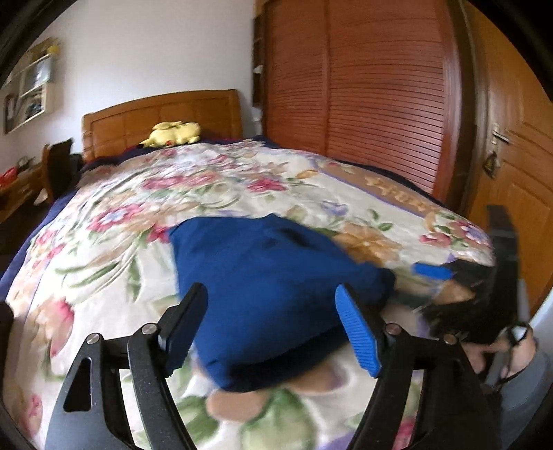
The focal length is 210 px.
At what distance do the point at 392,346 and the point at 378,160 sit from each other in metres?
0.960

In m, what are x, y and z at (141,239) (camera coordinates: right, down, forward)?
(-0.295, 0.012, 0.428)

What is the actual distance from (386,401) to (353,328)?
0.048 meters

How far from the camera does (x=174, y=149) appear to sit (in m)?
1.273

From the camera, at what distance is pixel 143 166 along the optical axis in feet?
3.442

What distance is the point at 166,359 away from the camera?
0.208ft

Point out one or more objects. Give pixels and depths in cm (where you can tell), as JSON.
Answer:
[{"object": "room door", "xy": [512, 156]}, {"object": "dark blue garment", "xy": [270, 277]}, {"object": "floral blanket", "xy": [194, 194], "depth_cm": 65.3}]

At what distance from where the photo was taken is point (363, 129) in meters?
0.843

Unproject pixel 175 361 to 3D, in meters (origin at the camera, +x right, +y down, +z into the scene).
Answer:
(-0.038, 0.051, 0.069)

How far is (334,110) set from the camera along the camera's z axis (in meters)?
0.948

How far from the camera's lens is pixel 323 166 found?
78.3 centimetres

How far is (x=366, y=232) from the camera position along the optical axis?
453 mm

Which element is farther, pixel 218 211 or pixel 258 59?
pixel 258 59

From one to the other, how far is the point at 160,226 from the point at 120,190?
492mm

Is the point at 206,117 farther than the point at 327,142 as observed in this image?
Yes

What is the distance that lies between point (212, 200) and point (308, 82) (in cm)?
97.3

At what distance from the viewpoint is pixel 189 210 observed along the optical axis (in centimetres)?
55.2

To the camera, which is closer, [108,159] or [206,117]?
[108,159]
